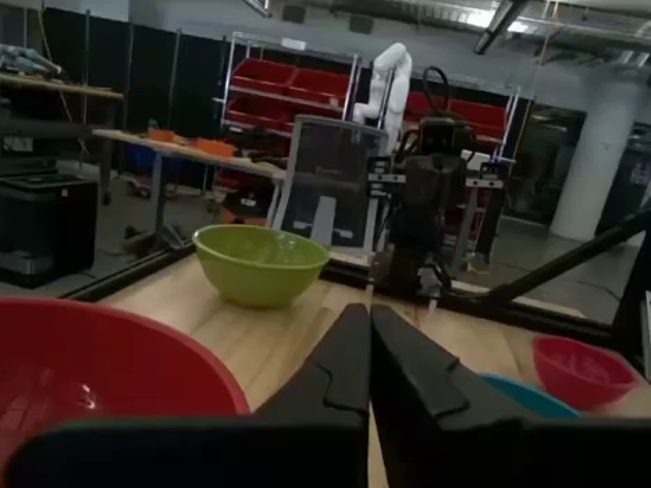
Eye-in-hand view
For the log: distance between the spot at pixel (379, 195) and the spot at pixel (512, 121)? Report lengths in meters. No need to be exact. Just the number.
4.6
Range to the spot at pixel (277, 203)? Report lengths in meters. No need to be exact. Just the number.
2.3
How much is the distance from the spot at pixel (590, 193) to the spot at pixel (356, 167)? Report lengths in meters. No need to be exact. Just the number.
3.4
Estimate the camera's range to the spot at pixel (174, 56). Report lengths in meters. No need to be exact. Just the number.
4.1
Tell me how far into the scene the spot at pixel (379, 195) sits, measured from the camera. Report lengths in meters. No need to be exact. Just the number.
0.6
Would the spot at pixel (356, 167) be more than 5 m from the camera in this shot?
Nope
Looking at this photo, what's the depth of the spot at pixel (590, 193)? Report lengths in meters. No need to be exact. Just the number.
4.5
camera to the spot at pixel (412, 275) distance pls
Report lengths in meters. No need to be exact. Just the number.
0.7
